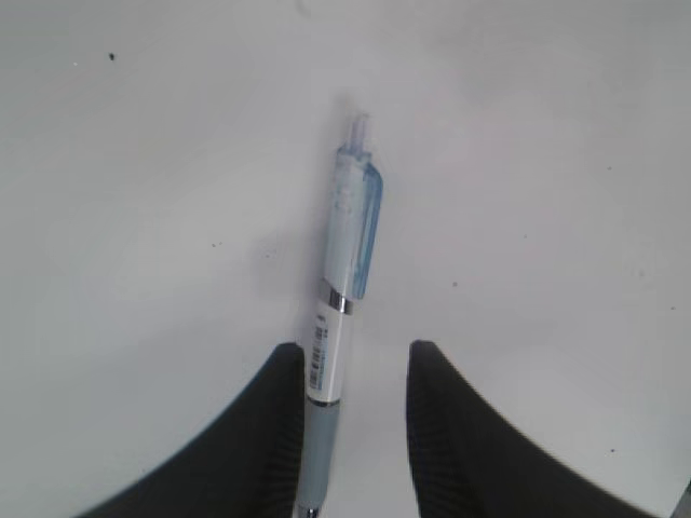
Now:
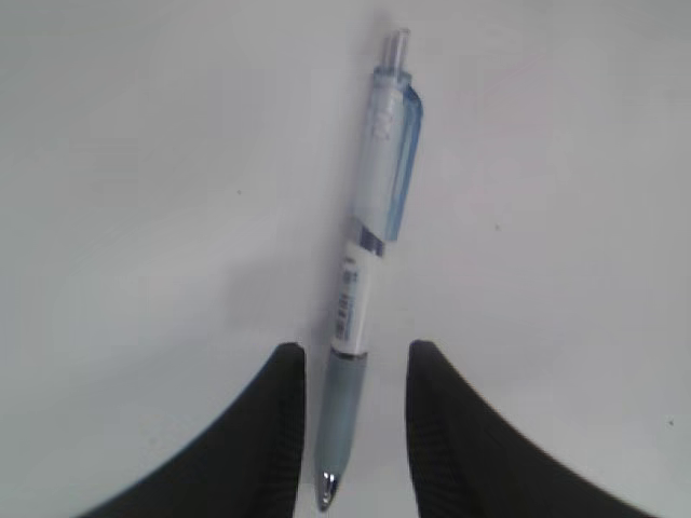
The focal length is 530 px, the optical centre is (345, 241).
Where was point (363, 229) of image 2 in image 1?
[331, 290]
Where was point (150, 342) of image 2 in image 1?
[144, 392]
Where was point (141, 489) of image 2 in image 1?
on the gripper
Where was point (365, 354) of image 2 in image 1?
[337, 401]
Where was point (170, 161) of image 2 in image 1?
[157, 232]
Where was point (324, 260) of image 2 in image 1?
[299, 316]
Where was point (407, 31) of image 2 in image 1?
[366, 115]
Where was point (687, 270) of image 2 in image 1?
[628, 318]
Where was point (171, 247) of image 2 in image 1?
[160, 308]
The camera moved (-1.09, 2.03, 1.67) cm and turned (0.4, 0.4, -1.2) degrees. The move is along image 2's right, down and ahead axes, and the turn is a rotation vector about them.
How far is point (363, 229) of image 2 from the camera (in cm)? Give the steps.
Same point in image 1: (331, 290)
Lens distortion: small
Corrected for the turn = (331, 290) rotated by (-0.4, -0.4, 1.2) degrees = (326, 293)
Disparity in y = 293 - 229 = 64 px
Pixels from centre = 293 - 241 = 52 px
Depth = (focal length * move down - pixels from centre * move ahead) / disparity = (530 * 2.03 - 52 * 1.67) / 64 = (1075.9 - 86.84) / 64 = 989.06 / 64 = 15.5 cm
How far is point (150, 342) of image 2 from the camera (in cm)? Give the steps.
Same point in image 1: (144, 392)
Lens distortion: small
Corrected for the turn = (144, 392) rotated by (-0.4, -0.4, 1.2) degrees = (136, 392)
Disparity in y = 392 - 342 = 50 px
Pixels from centre = 392 - 241 = 151 px
Depth = (focal length * move down - pixels from centre * move ahead) / disparity = (530 * 2.03 - 151 * 1.67) / 50 = (1075.9 - 252.17) / 50 = 823.73 / 50 = 16.5 cm
